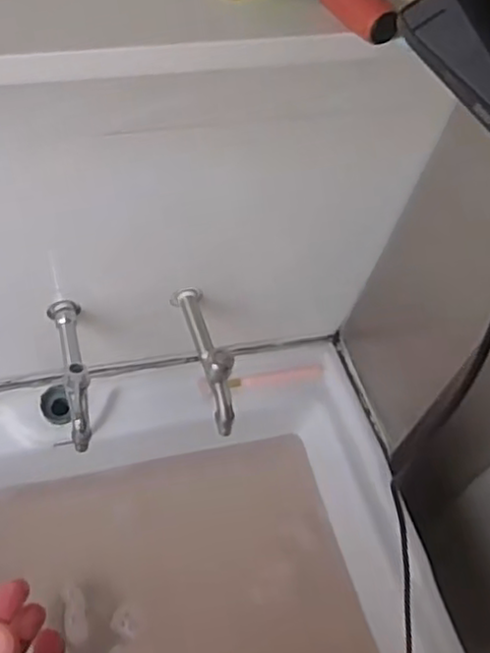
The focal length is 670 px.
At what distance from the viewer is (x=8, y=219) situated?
2.664 feet

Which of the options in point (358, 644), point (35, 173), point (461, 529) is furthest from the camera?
point (461, 529)

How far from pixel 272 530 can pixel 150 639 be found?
0.220m

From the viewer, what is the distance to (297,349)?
3.383 ft

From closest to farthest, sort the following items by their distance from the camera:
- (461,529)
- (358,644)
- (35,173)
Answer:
(35,173), (358,644), (461,529)

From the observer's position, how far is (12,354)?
0.866 metres

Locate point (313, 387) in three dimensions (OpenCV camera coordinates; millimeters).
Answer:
(90, 85, 1021)

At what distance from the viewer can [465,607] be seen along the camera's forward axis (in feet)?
3.658

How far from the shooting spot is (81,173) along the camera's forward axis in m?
0.786

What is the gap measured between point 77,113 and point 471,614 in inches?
36.38

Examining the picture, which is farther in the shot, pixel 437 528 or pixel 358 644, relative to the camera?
pixel 437 528

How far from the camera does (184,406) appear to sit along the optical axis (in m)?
0.980

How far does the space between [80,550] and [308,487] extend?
1.098ft

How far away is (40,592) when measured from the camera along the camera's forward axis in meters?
0.914

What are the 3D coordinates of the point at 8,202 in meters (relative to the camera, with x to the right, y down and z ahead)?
(-0.301, -0.158, 0.803)

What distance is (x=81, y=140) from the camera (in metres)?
0.769

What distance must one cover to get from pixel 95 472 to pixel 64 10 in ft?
2.129

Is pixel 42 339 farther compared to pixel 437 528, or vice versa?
pixel 437 528

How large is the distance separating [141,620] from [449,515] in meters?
0.501

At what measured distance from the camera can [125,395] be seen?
946 millimetres

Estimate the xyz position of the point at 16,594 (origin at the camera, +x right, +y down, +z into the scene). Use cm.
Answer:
(-14.6, 16.6, 42.1)

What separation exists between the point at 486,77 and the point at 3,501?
83.3 cm
